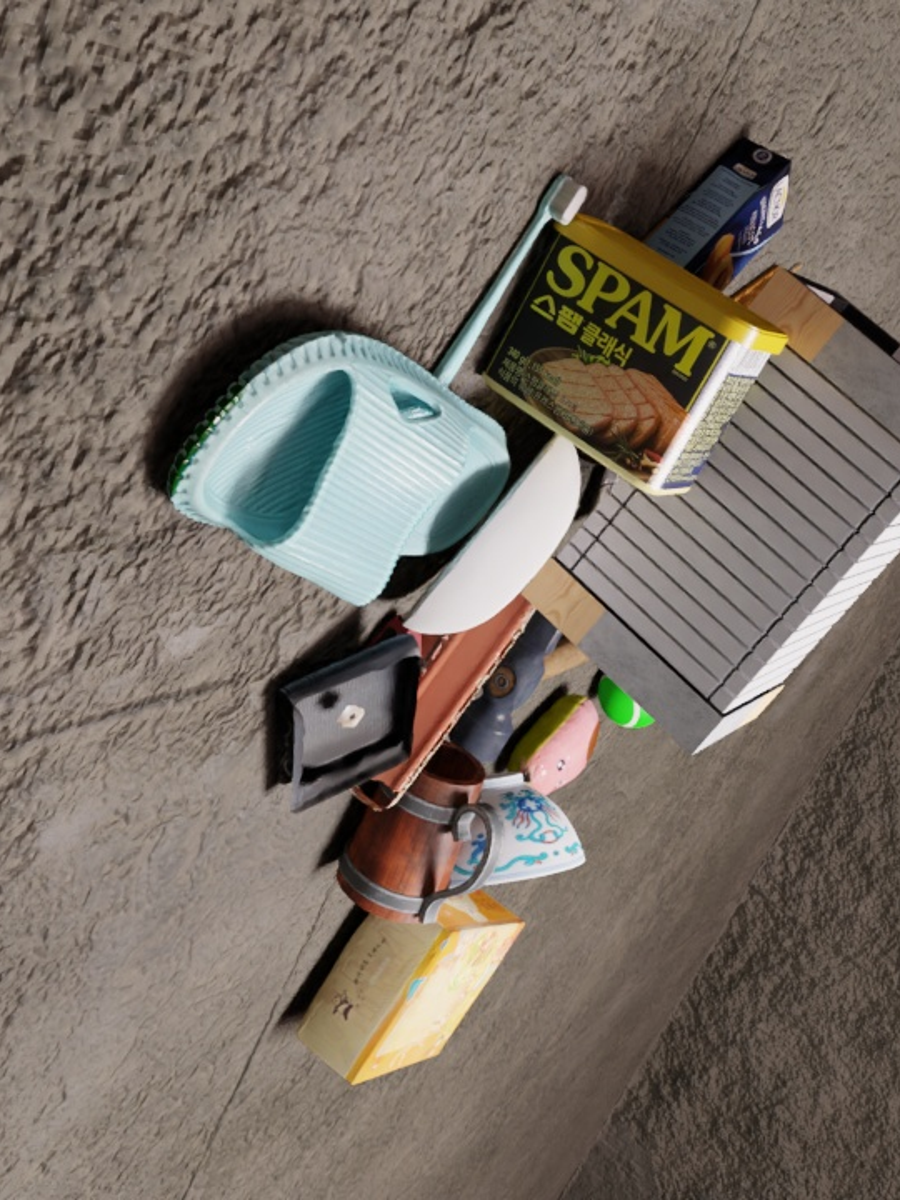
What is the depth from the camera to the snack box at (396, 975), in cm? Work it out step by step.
Edge pixels: (482, 890), (349, 1083)
Real span across the line of sight ≈ 19.4 cm
Span in pixels = √((482 - 349)² + (1083 - 890)²) = 234 px
Focal length ≈ 1530 px
Depth = focal length × real span / span in pixels = 1530 × 19.4 / 234 = 126.8 cm
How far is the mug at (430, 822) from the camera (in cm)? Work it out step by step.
Edge pixels: (345, 892), (486, 770)
Real span across the line of sight ≈ 13.0 cm
Span in pixels = √((486 - 345)² + (892 - 770)²) = 186 px
Depth = focal length × real span / span in pixels = 1530 × 13.0 / 186 = 106.9 cm
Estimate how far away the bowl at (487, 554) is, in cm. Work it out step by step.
Edge pixels: (573, 446), (417, 634)
Real span across the line of sight ≈ 14.5 cm
Span in pixels = √((573 - 417)² + (634 - 446)²) = 244 px
Depth = focal length × real span / span in pixels = 1530 × 14.5 / 244 = 90.9 cm
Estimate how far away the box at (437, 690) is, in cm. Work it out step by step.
Edge pixels: (520, 595), (368, 808)
Real span across the line of sight ≈ 17.2 cm
Span in pixels = √((520 - 368)² + (808 - 595)²) = 262 px
Depth = focal length × real span / span in pixels = 1530 × 17.2 / 262 = 100.4 cm
